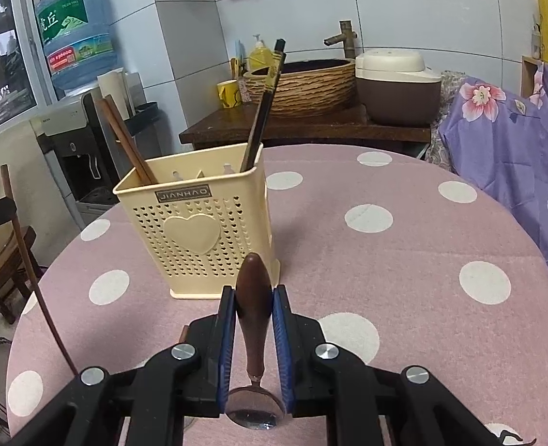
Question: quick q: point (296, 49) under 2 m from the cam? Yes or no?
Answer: yes

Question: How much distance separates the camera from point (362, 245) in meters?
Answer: 0.369

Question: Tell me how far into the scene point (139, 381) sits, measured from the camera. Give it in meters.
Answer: 0.062

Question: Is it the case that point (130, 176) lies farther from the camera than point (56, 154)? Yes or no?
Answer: no

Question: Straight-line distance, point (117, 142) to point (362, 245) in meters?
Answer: 0.851

